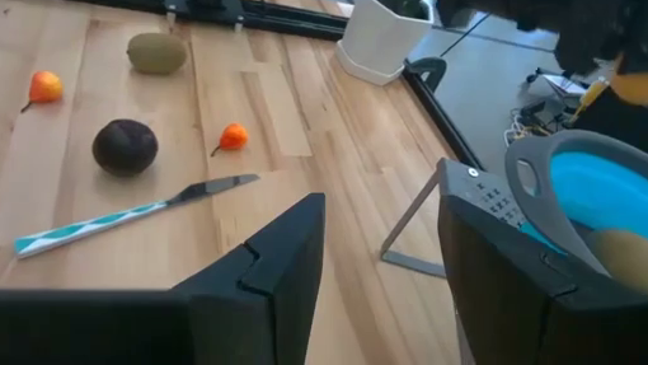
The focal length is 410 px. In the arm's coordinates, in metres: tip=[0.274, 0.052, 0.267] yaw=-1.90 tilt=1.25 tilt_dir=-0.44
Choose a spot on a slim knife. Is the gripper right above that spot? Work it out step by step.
Slim knife: pixel (37, 243)
Where the gripper would land: below the picture
Offset right in the picture ≈ -0.189 m
Offset up in the picture ≈ 0.129 m
Picture right, in the arm's axes = (cos(yaw), sin(yaw)) = (cos(-1.90), sin(-1.90)) = (-0.323, -0.946)
Picture up, in the arm's axes = (-sin(yaw), cos(yaw)) = (0.946, -0.323)
Move = offset right · picture right + offset up · picture up = -0.189 · (-0.323, -0.946) + 0.129 · (0.946, -0.323) = (0.183, 0.137) m
Target = tip + move = (0.274, 0.052) + (0.183, 0.137) = (0.457, 0.189) m
Distance to move = √(0.183² + 0.137²) = 0.229 m
Lined up (within 0.02 m)? 0.229 ≥ 0.02, so no
